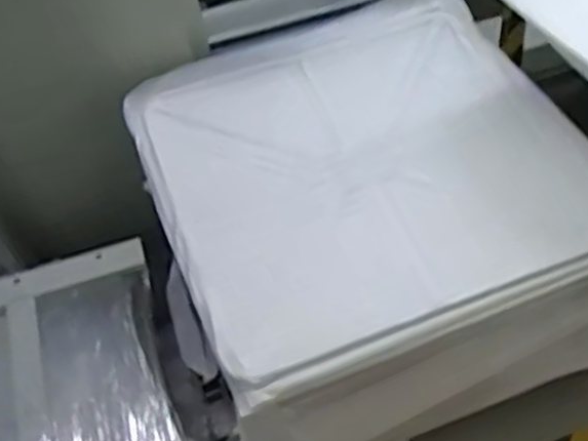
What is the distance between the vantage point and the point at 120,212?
1909 mm

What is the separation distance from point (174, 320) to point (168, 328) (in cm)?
3.6

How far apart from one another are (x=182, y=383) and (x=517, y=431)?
27.82 inches

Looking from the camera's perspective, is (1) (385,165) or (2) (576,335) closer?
(2) (576,335)

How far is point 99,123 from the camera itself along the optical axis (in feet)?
5.804

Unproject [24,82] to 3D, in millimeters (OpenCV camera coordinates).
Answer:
(-544, -280, 1655)

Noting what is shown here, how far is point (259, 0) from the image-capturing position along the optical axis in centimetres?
195.5

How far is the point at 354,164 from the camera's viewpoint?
1.495m

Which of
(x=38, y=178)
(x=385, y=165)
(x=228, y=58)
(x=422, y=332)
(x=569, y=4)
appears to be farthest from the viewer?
(x=38, y=178)

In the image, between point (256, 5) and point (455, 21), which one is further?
point (256, 5)

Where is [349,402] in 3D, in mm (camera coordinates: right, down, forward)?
(88, 287, 1208)

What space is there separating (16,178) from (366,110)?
2.705 ft

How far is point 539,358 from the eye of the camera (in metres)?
1.284

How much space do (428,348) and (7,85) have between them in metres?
1.042

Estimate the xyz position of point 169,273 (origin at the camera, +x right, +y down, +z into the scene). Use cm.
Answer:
(-25.7, 11.1, 165.8)

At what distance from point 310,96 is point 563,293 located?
667 millimetres

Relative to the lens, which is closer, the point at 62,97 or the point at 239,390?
the point at 239,390

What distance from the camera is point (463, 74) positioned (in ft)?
4.834

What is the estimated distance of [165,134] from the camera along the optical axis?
152.8 cm

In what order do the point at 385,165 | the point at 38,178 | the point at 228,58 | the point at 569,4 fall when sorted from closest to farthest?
the point at 569,4 < the point at 385,165 < the point at 228,58 < the point at 38,178

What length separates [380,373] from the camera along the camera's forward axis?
1171 millimetres

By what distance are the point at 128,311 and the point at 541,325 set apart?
0.853 metres

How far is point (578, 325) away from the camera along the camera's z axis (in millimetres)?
1274
